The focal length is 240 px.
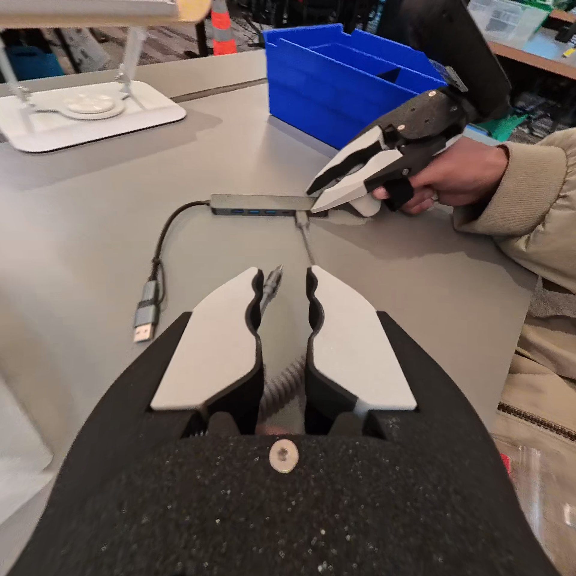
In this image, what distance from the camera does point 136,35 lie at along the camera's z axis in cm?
30.8

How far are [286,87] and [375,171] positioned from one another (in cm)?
26.0

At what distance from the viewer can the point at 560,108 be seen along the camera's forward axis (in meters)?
1.840

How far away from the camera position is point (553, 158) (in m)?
0.239

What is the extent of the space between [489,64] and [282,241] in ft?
0.709

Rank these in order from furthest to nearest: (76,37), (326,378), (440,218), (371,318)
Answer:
(76,37), (440,218), (371,318), (326,378)

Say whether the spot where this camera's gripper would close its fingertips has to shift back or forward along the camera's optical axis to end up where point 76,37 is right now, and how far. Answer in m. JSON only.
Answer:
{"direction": "forward", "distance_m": 1.350}

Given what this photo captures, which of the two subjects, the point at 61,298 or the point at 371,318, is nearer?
the point at 371,318

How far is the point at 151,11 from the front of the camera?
266 mm

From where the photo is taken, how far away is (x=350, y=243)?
0.274 metres

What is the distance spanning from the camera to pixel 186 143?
1.137ft

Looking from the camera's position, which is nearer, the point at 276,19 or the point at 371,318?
the point at 371,318

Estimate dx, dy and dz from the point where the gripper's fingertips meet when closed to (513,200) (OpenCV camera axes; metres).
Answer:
(0.233, -0.080, 0.105)

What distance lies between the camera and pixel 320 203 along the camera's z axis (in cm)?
26.9

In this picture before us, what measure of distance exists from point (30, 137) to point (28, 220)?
0.157 meters

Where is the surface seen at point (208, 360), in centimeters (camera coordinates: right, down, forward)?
(-2.4, 2.2, 7.4)

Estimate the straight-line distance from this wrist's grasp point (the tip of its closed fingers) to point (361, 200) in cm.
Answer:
17.4

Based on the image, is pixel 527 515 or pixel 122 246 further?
pixel 122 246

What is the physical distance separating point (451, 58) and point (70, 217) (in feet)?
1.189

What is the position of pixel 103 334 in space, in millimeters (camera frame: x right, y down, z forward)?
(-140, 35, 184)

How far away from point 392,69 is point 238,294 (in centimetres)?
55.4

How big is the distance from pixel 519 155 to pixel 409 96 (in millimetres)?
133

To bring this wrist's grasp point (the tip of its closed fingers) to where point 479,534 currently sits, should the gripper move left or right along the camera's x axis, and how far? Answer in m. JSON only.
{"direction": "right", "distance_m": 0.033}

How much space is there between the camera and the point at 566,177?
0.776ft

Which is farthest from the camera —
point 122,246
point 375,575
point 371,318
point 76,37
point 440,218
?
point 76,37

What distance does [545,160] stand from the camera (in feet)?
0.785

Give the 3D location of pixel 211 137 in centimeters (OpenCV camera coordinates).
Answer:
(-11.5, -22.8, 36.5)
